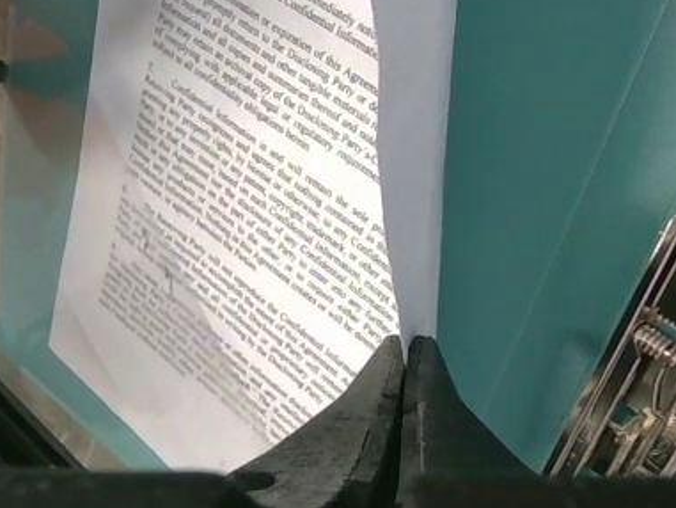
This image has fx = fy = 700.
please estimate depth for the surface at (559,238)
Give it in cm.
16.8 centimeters

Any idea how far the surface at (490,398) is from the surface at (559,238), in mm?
51 millimeters

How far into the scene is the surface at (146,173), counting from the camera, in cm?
25.9 centimeters

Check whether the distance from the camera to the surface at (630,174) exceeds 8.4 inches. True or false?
false

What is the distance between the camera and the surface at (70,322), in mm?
312 millimeters

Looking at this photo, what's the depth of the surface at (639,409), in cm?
16.1 centimeters

